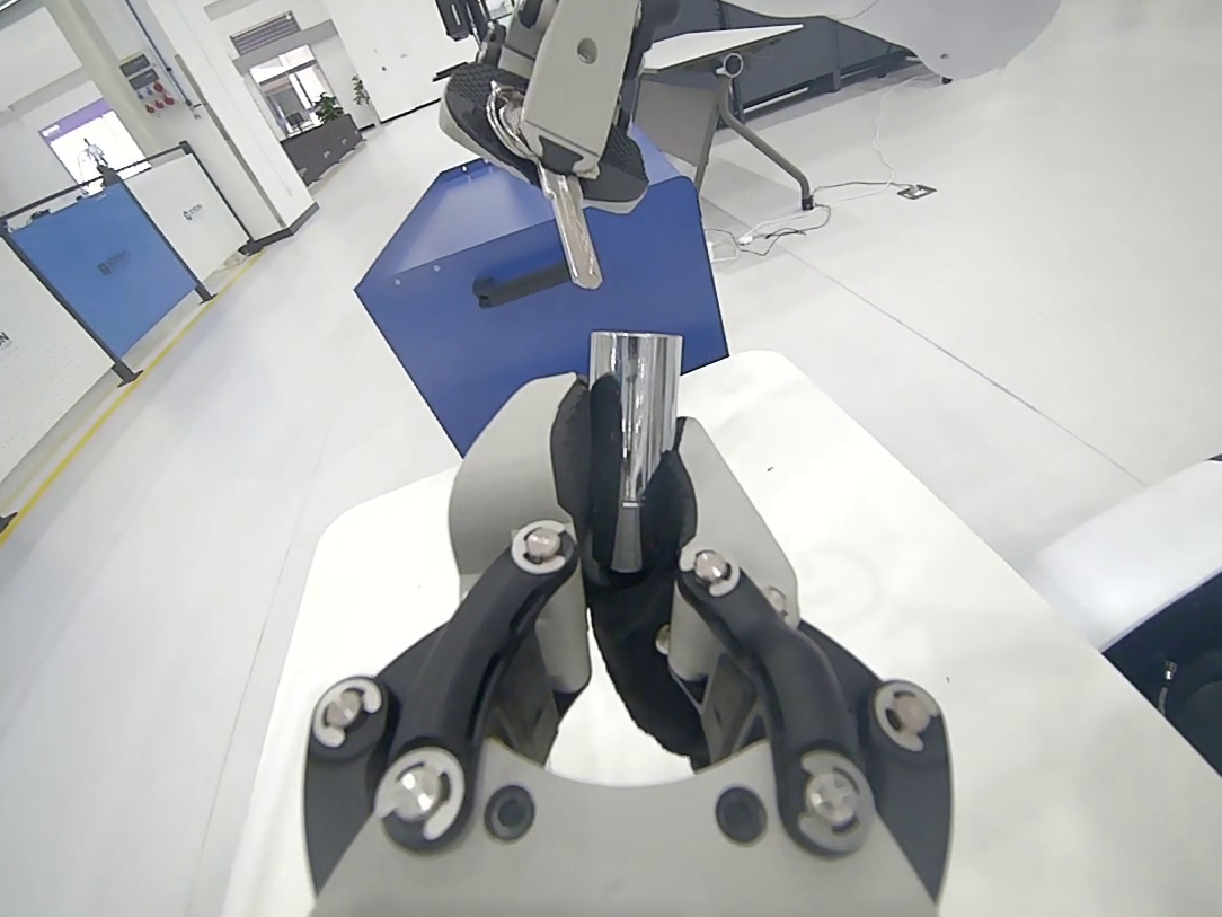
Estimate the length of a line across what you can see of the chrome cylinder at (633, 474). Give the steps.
Actual span ~ 5.2 cm
Opposite edges: (631, 572), (637, 332)
Span in the image = sqrt((637 - 631)**2 + (572 - 332)**2) = 240 px
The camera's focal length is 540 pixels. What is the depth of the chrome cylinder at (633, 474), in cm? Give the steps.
Distance from the camera = focal length * actual span / span in the image = 540 * 5.2 / 240 = 11.7 cm
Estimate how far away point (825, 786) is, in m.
0.060
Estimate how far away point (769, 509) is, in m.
0.481
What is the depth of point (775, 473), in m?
0.512
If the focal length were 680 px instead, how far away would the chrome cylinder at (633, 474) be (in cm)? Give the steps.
Distance from the camera = focal length * actual span / span in the image = 680 * 5.2 / 240 = 14.7 cm
